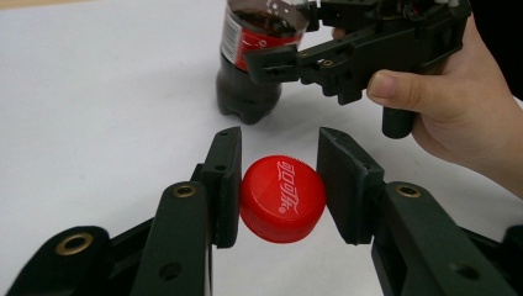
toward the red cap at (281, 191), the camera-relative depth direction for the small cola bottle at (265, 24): closer
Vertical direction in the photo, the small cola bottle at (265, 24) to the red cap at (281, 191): down.
